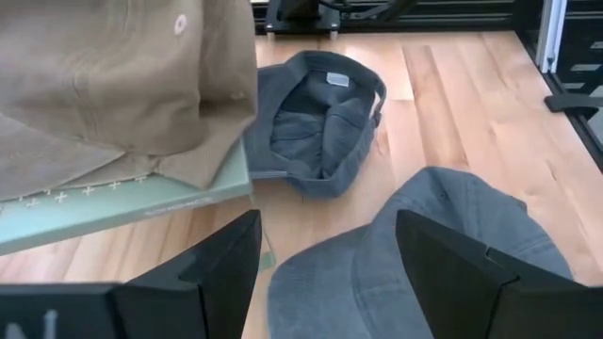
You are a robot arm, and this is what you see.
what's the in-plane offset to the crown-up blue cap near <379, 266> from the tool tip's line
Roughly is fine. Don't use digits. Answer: right: five centimetres / down: ten centimetres
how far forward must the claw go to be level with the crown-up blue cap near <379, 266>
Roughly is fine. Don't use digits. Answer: eleven centimetres
